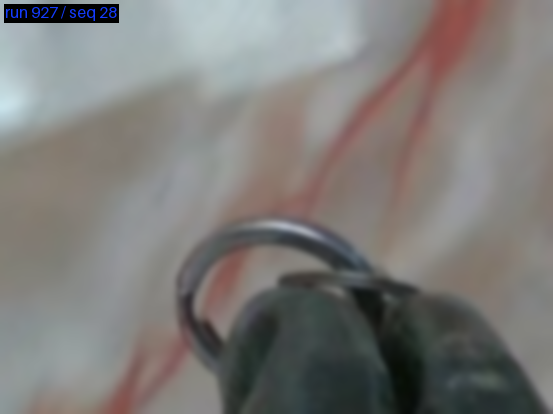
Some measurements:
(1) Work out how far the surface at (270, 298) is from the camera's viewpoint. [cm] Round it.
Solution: Approx. 9 cm.
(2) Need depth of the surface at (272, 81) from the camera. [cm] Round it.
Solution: Approx. 17 cm.
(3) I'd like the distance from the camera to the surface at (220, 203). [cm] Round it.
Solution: Approx. 17 cm.
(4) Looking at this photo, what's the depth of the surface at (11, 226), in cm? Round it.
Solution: Approx. 16 cm.
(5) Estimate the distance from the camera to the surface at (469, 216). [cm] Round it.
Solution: Approx. 20 cm.
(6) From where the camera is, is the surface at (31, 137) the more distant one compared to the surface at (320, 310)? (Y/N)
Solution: Y.
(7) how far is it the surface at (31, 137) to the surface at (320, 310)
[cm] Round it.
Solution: Approx. 9 cm.
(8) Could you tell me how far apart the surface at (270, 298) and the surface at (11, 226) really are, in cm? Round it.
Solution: Approx. 8 cm.
